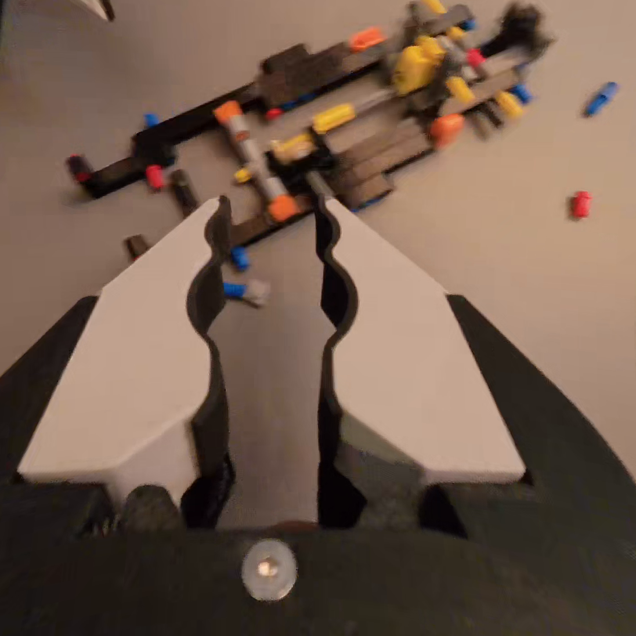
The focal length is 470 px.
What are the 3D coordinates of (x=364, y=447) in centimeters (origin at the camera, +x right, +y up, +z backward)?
(0.6, -1.8, -7.4)

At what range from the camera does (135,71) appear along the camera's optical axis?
193mm

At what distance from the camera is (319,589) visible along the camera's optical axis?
2.10 inches

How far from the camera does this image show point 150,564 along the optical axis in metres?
0.05

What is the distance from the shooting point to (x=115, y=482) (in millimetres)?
64

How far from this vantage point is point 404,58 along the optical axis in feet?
0.57

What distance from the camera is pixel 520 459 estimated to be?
7.1 centimetres

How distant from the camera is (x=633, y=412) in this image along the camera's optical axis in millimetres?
187

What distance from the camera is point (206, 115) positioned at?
7.24 inches

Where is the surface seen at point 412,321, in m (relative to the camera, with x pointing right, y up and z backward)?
(0.017, 0.000, -0.090)

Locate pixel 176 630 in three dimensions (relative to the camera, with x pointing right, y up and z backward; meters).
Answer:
(-0.014, -0.029, -0.049)

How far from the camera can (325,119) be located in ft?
0.61
